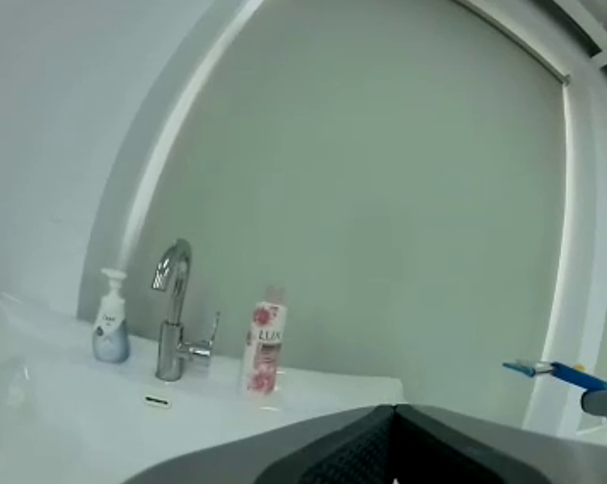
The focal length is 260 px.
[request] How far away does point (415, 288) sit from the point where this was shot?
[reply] Its depth is about 709 millimeters.
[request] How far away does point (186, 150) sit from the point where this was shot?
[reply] Its depth is about 744 millimeters.
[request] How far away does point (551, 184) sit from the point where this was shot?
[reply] Its depth is about 800 millimeters.
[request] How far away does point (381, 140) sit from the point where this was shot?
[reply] Its depth is about 771 millimeters.
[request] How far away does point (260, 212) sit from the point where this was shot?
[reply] Its depth is about 725 millimeters.
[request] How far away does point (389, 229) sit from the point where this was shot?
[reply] Its depth is about 731 millimeters.
